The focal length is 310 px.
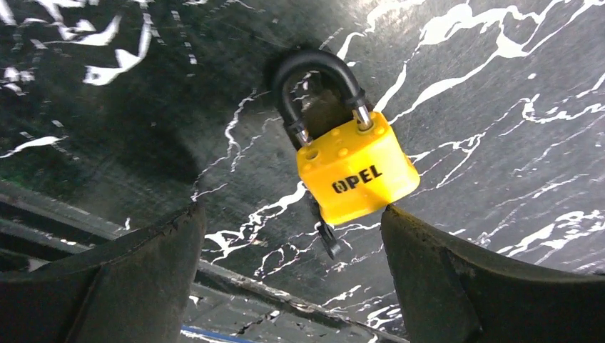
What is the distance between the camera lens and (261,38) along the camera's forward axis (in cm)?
11.4

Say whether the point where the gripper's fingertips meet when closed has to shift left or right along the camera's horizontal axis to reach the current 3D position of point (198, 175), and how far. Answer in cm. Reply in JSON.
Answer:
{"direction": "left", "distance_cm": 4.7}

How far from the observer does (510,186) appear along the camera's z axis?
0.655 feet

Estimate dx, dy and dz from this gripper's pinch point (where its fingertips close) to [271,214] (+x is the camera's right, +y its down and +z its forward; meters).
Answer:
(-0.013, 0.006, 0.033)

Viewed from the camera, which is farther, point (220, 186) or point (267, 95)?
point (220, 186)

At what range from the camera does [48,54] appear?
10.7 centimetres

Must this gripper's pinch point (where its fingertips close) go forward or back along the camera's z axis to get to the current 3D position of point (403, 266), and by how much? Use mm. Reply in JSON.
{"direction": "back", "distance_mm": 31}

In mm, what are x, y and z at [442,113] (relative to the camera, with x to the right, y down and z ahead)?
(72, -30, 151)

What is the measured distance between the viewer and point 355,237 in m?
0.211

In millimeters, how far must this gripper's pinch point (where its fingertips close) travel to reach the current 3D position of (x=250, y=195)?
31

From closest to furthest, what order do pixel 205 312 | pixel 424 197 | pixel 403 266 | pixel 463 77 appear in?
pixel 403 266, pixel 463 77, pixel 424 197, pixel 205 312

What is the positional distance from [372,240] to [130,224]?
0.155 metres

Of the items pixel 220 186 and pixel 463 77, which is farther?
pixel 220 186

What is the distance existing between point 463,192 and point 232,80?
15.9 cm

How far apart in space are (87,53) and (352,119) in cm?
10.8

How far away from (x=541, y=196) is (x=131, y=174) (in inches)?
10.26

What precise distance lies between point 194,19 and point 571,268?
15.92 inches

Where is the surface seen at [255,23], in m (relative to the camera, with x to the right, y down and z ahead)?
(-0.015, -0.054, 0.110)

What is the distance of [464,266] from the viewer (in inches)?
3.03

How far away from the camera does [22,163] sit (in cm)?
13.5

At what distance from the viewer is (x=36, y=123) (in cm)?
12.3

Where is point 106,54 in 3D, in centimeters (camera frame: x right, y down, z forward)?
(-6.9, -4.3, 11.0)

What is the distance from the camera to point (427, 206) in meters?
0.200

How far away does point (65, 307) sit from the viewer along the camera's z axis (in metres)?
0.060

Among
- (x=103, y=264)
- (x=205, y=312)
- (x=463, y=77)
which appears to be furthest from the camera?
(x=205, y=312)

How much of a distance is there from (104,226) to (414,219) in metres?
0.159

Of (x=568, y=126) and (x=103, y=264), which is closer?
(x=103, y=264)
